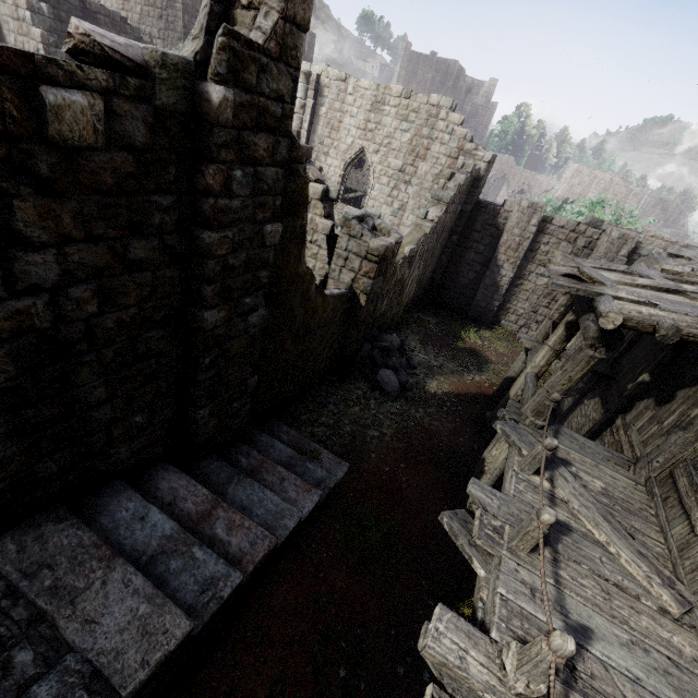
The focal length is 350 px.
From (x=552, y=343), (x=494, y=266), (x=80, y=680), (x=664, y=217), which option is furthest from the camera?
(x=664, y=217)

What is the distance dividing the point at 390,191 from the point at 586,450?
50.5 ft

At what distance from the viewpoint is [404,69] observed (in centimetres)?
6500

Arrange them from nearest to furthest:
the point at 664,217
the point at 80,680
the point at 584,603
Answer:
the point at 80,680 → the point at 584,603 → the point at 664,217

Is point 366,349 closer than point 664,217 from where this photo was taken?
Yes

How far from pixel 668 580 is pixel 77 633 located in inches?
275

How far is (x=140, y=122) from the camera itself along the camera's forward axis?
3.25 meters

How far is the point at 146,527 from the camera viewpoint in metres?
4.67

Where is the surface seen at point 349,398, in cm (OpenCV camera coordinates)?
(2, 147, 1036)

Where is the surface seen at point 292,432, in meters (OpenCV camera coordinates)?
(-1.36, 2.02, 8.45)

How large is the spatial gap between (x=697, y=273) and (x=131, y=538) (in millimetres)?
13072

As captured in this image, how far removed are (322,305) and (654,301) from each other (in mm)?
6402

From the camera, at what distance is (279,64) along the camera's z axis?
3.94 metres

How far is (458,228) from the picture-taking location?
1697 centimetres

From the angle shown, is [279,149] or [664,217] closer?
[279,149]

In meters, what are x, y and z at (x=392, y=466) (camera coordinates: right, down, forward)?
(1.05, 2.86, 8.52)

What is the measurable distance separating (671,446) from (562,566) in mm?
3486

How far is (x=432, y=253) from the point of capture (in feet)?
52.7

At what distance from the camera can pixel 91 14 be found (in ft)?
56.4

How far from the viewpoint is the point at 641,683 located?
11.9 feet

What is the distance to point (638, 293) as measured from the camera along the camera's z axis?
6500 mm

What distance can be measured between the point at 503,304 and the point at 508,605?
17.4 meters

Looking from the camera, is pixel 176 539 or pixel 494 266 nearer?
pixel 176 539
